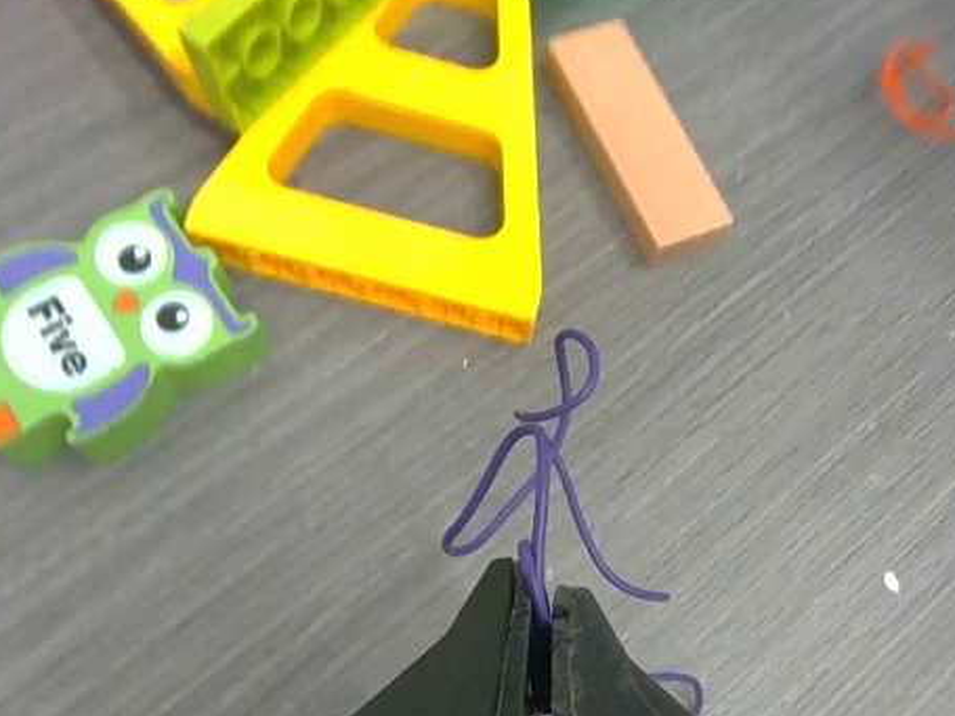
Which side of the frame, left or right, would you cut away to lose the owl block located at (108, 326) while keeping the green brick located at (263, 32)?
left
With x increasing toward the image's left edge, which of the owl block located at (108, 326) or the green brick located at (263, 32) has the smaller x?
the green brick
